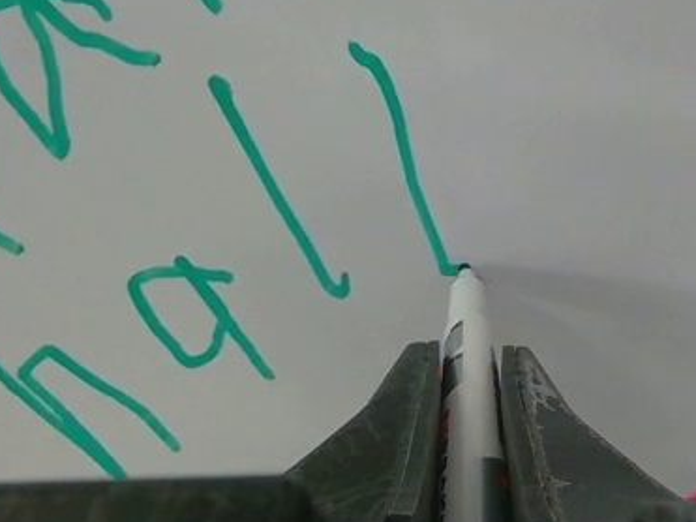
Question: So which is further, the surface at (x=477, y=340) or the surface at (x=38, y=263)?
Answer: surface at (x=38, y=263)

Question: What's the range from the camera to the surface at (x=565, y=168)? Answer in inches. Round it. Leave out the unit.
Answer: 7

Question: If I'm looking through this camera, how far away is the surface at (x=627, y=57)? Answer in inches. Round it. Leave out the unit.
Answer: 7

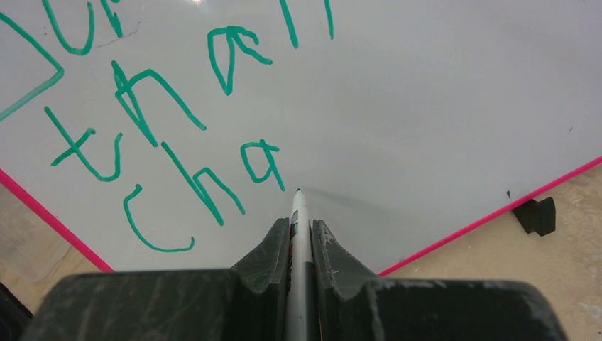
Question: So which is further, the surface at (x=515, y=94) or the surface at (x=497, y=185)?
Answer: surface at (x=497, y=185)

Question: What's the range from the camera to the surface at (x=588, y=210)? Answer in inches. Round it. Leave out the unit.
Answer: 10

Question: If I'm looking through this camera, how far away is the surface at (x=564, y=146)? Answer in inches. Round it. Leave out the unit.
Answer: 9

